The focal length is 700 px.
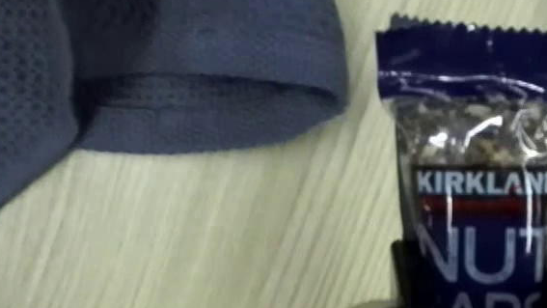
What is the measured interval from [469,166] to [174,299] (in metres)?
0.172

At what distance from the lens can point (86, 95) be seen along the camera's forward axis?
27.4 cm

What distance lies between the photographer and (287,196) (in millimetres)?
276

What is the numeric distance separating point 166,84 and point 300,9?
0.065 meters

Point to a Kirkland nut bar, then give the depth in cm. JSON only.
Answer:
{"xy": [480, 137], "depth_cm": 13.8}

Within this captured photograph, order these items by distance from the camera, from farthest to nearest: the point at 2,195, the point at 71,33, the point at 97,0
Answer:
the point at 2,195 > the point at 97,0 > the point at 71,33

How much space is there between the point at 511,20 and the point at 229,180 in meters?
0.125

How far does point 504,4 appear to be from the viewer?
0.873 feet

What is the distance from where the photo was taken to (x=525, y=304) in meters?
0.141

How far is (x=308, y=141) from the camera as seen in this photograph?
0.902 feet

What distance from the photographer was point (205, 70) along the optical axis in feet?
0.839

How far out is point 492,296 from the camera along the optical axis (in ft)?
0.464

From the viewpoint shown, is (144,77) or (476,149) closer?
(476,149)

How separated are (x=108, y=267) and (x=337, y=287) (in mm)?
90

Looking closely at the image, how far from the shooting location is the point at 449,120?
0.457ft

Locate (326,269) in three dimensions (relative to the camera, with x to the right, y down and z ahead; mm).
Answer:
(21, 46, 276)

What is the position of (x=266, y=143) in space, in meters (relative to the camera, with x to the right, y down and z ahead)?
(-0.002, -0.004, 0.263)

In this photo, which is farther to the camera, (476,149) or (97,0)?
(97,0)
